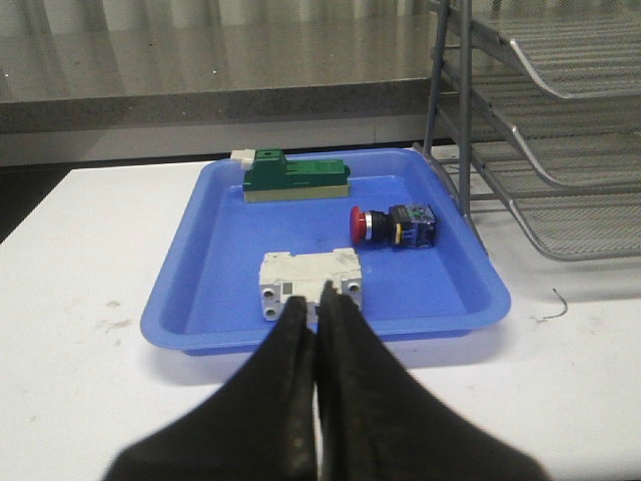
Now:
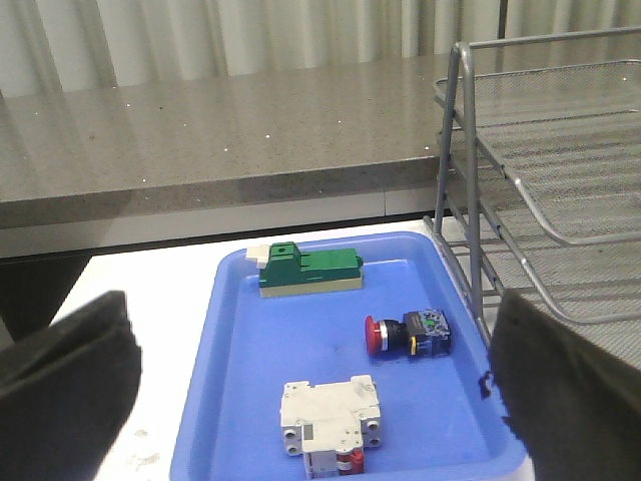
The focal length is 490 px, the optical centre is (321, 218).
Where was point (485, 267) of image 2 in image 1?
[474, 158]
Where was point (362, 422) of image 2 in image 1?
[342, 282]
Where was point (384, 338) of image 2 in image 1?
[368, 226]
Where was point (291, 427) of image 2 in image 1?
[270, 285]
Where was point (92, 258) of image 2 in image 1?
[71, 170]
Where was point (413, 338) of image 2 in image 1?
[398, 225]
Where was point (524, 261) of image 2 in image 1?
[514, 129]
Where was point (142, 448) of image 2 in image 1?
[114, 315]
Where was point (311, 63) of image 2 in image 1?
[306, 18]
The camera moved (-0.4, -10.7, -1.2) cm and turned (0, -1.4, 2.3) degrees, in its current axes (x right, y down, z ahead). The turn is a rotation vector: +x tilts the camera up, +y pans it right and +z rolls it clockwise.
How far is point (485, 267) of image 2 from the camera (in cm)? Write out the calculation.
Match in image 1: (474, 158)
Lens distortion: small
Corrected for the turn = (474, 158) rotated by (0, 1.4, -2.3) degrees = (485, 151)
Parallax in y = 151 - 267 = -116 px
Pixels from centre = 151 - 218 = -67 px
Depth = (focal length * move down - pixels from centre * move ahead) / parallax = (490 * (-10.7) - (-67) * (-1.2)) / (-116) = (-5243 - 80.4) / (-116) = -5323.4 / (-116) = 45.9 cm
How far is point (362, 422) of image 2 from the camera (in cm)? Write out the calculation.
Match in image 1: (342, 282)
Lens distortion: small
Corrected for the turn = (342, 282) rotated by (0, 1.4, -2.3) degrees = (357, 281)
Parallax in y = 281 - 422 = -141 px
Pixels from centre = 281 - 218 = 63 px
Depth = (focal length * move down - pixels from centre * move ahead) / parallax = (490 * (-10.7) - 63 * (-1.2)) / (-141) = (-5243 - (-75.6)) / (-141) = -5167.4 / (-141) = 36.6 cm
